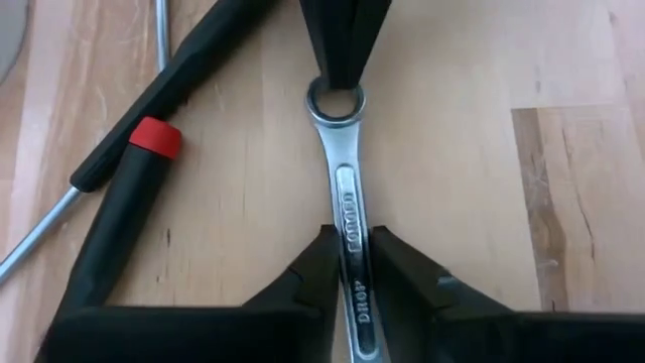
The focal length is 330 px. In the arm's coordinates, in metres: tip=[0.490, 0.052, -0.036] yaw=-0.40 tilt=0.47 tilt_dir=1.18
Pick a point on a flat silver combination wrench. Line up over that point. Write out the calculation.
Flat silver combination wrench: at (345, 192)
Where the gripper would land: (355, 238)
Gap right in the image ~ -0.004 m
Gap up in the image ~ 0.015 m
Image right, in the arm's axes = (cos(yaw), sin(yaw)) = (cos(-0.40), sin(-0.40)) = (0.921, -0.389)
Image up, in the arm's axes = (-sin(yaw), cos(yaw)) = (0.389, 0.921)
Move = gap right * image right + gap up * image up = -0.004 * (0.921, -0.389) + 0.015 * (0.389, 0.921) = (0.002, 0.015) m
Goal = tip + move = (0.490, 0.052) + (0.002, 0.015) = (0.492, 0.067) m
Distance to move = sqrt(0.002**2 + 0.015**2) = 0.015 m
Lined up to begin with (within 0.02 m)? 0.015 < 0.02, so yes
